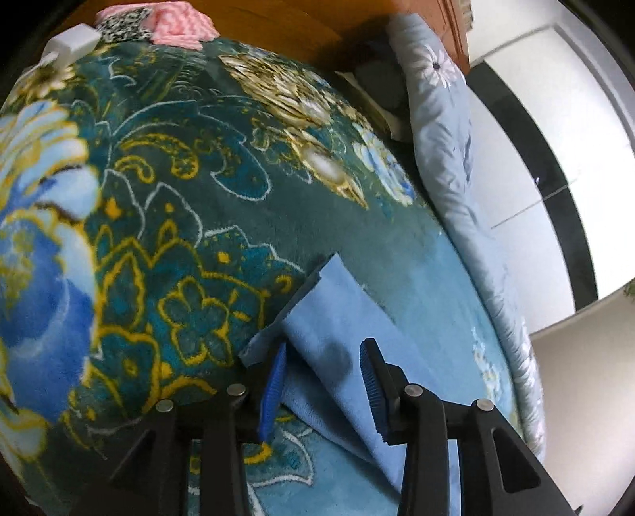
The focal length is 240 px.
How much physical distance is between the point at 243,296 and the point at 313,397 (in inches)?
2.62

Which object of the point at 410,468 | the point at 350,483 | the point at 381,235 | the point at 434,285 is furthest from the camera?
the point at 434,285

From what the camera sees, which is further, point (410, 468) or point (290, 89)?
point (290, 89)

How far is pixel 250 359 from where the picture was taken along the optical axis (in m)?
0.109

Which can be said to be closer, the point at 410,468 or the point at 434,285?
the point at 410,468

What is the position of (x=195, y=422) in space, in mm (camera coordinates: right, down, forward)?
(-41, 46, 61)

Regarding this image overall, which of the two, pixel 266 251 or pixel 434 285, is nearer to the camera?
pixel 266 251

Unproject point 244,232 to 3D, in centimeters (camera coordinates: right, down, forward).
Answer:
(-4.7, -2.9, 14.3)

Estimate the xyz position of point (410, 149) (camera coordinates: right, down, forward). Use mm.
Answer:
(242, -351, 562)

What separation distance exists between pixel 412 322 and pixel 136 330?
0.237 meters

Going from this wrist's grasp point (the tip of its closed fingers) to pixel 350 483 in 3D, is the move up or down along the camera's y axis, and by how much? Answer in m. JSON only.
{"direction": "down", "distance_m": 0.092}

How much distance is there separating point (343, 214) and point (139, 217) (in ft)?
0.601

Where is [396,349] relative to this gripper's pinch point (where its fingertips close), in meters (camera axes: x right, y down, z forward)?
(0.062, 0.023, 0.057)

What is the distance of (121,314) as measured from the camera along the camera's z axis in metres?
0.076

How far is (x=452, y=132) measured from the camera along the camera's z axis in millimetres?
428

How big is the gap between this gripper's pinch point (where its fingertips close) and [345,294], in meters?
0.046

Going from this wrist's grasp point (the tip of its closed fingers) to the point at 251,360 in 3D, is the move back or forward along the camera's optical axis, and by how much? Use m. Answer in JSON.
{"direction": "back", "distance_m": 0.021}

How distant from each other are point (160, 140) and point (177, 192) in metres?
0.047

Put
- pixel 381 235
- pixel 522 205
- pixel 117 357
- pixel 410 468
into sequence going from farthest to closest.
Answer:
pixel 522 205, pixel 381 235, pixel 117 357, pixel 410 468

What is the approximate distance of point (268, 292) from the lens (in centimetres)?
13.7

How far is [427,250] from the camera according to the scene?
0.366 m

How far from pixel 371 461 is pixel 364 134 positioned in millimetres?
497

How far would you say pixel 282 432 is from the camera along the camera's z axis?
10.4cm

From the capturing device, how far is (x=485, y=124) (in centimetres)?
110.2

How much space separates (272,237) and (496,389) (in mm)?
568

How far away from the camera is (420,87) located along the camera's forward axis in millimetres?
371

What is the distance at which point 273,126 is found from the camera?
217mm
